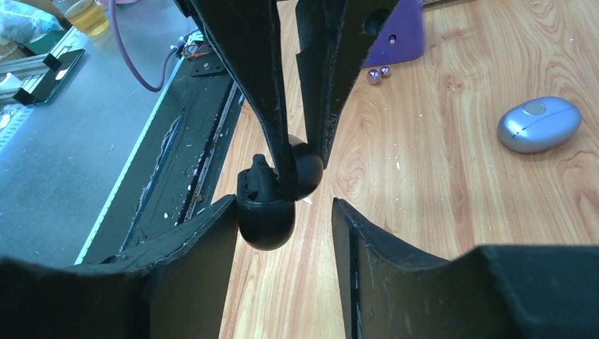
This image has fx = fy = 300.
distance the point at (203, 269) and the purple block at (406, 35)
Answer in millimetres. Leave out the unit. 369
Out of the point at (263, 72) and the purple block at (406, 35), which is closer in? point at (263, 72)
In this picture, how far from the camera is the point at (22, 193)? Answer in millimetres. Leave out the unit. 480
